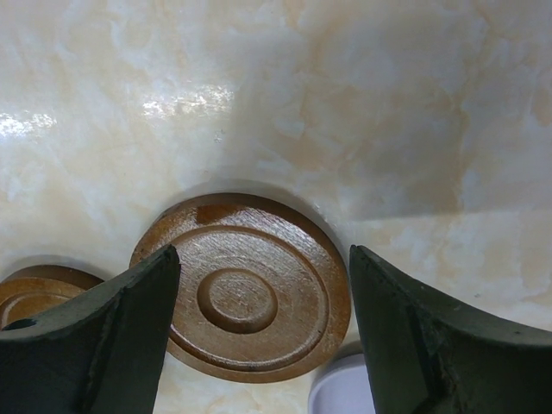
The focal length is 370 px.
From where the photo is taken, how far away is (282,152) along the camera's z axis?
0.160 m

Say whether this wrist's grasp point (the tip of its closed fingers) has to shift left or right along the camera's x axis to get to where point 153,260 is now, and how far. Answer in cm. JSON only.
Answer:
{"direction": "left", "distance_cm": 3.5}

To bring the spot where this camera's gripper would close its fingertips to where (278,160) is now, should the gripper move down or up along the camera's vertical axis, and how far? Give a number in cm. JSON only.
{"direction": "up", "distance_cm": 3.9}

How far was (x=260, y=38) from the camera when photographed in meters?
0.142

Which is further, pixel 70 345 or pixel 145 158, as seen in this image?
pixel 145 158

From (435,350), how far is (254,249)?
10.4 centimetres

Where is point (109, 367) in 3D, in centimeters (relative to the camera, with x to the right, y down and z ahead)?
(-3.6, 3.5, 7.9)

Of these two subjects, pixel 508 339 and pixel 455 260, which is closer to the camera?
pixel 508 339

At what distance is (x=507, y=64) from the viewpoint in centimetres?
13.6

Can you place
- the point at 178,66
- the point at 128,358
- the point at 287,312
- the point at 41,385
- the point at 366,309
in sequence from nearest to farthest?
the point at 41,385 < the point at 128,358 < the point at 366,309 < the point at 178,66 < the point at 287,312

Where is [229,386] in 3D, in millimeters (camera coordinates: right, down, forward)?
(-28, 110, 226)

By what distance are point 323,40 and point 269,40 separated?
0.066 ft

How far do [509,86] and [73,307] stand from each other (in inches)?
6.23

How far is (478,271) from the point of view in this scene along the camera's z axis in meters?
0.171

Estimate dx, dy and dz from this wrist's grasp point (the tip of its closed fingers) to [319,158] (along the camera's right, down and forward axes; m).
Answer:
(0.024, -0.040, 0.010)

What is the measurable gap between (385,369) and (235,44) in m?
0.125

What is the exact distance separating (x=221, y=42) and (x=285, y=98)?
0.109 ft

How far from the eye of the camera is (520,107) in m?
0.141

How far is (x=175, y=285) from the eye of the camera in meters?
0.141

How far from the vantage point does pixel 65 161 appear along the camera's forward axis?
0.175m

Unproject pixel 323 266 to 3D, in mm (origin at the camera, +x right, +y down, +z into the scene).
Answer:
(22, 27, 172)

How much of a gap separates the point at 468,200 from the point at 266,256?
9.0cm

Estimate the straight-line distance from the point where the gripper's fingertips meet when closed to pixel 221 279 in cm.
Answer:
4.5

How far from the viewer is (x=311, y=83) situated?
0.482 feet

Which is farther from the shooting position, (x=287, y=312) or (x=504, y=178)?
(x=287, y=312)

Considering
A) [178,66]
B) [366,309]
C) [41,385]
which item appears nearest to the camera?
[41,385]

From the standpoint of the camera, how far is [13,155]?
17.7 cm
